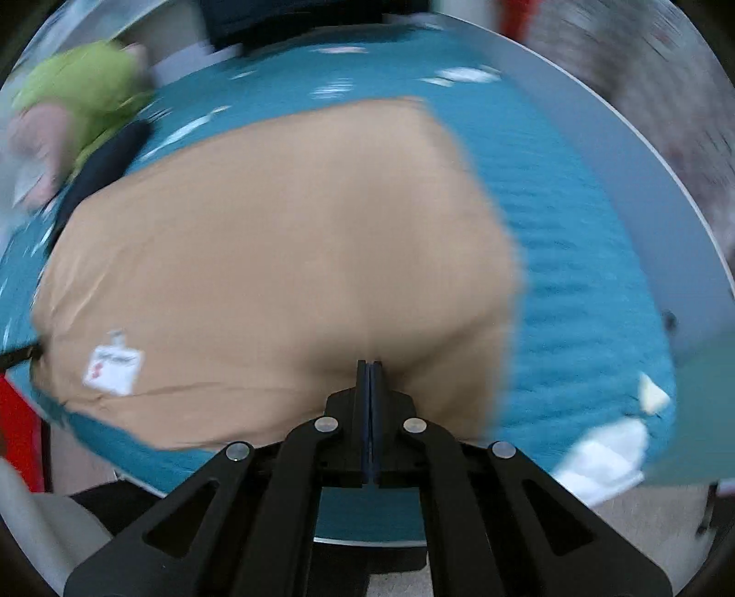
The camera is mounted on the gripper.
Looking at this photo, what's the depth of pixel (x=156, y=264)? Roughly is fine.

0.19 metres

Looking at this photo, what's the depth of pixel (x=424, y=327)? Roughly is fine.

0.15 metres

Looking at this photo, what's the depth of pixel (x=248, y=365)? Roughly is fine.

0.15 metres

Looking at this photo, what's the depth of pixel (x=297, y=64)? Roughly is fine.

0.45 metres

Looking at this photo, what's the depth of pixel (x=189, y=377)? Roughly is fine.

0.15 metres

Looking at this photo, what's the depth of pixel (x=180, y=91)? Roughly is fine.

0.53 metres

